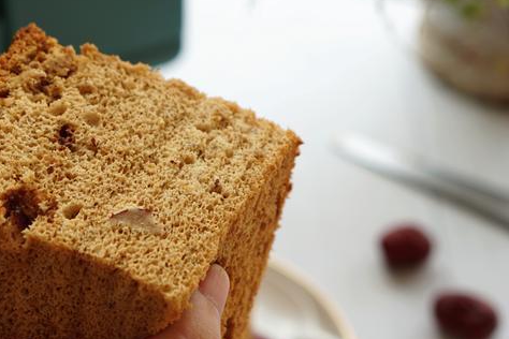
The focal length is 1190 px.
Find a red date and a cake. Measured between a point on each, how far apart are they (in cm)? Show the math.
Red date: at (465, 318), depth: about 48.2 cm
Cake: at (84, 218), depth: about 29.5 cm
Gap across the image: about 14.8 cm
Depth gap = 48.2 - 29.5 = 18.7 cm
Total distance = sqrt(gap across the image^2 + depth gap^2) = sqrt(14.8^2 + 18.7^2) = 23.8 cm
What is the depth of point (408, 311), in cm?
49.9
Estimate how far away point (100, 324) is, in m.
0.300
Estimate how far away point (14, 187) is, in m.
0.298
